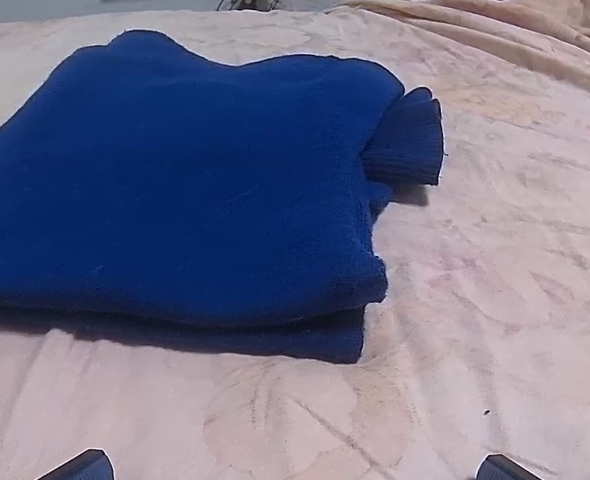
point (275, 428) camera range (m)	0.161
further back: point (296, 100) or point (313, 379)	point (296, 100)
depth at point (326, 251) (m)	0.192
point (289, 41) observed depth (m)	0.562
distance from point (275, 428) to point (326, 251) (m)	0.063
measured distance point (313, 379) to point (296, 100) (m)	0.161
relative depth point (117, 83) wrt point (181, 413) (m)	0.144
